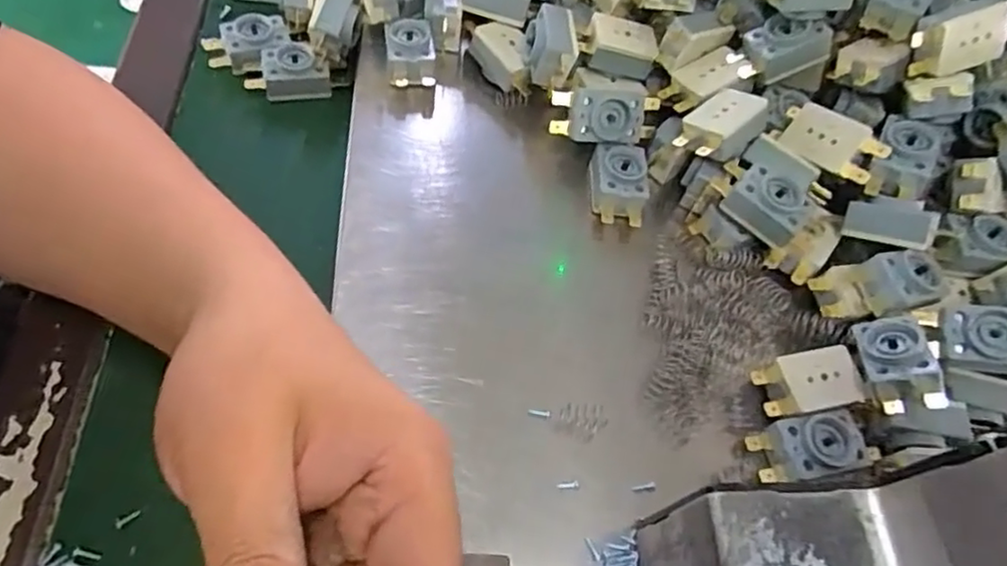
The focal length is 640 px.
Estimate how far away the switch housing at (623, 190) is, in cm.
33.9
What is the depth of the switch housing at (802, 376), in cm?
28.9
